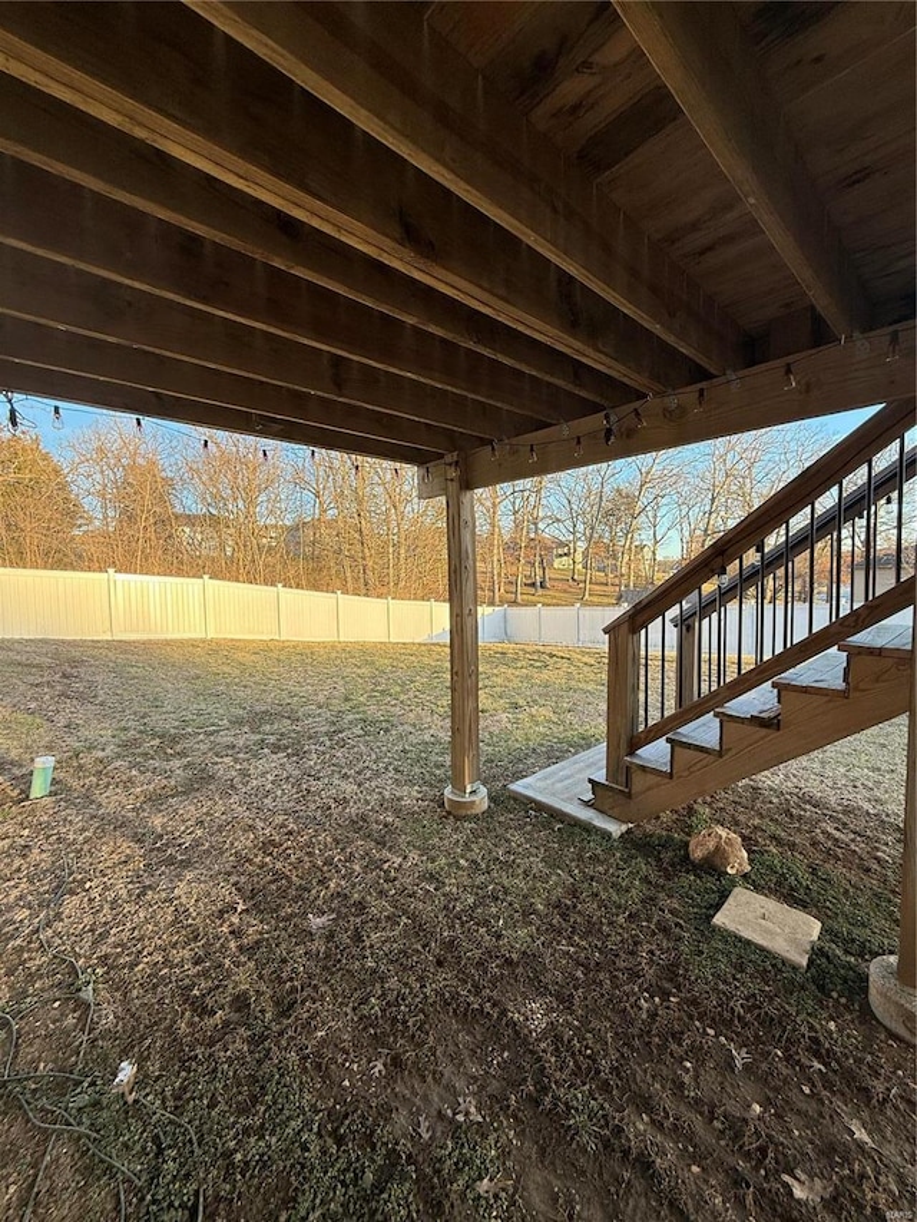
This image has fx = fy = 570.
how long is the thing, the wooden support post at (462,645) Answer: ~2.01 m
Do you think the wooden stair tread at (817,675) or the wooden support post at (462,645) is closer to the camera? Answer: the wooden stair tread
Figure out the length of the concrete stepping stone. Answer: ~0.40 m
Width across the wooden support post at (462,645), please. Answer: ~0.15 m
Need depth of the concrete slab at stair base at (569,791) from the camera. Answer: ~3.44 m
